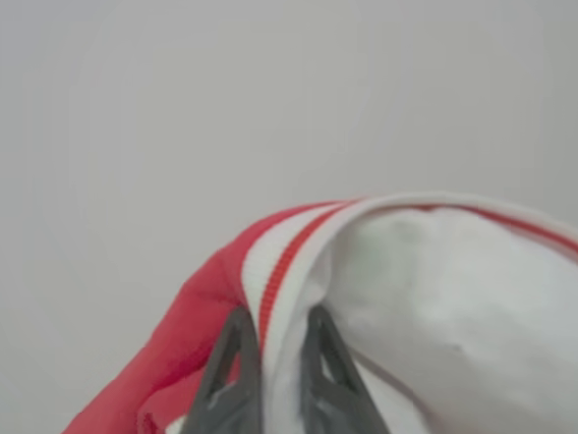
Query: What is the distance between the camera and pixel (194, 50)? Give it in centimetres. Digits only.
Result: 40.6
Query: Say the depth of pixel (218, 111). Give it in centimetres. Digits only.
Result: 42.2
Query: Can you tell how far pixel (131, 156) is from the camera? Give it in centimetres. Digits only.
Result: 43.4
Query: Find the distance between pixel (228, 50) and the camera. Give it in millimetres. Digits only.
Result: 406
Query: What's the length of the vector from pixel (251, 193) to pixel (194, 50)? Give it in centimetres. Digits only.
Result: 12.5
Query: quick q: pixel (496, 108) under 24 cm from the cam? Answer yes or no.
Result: No
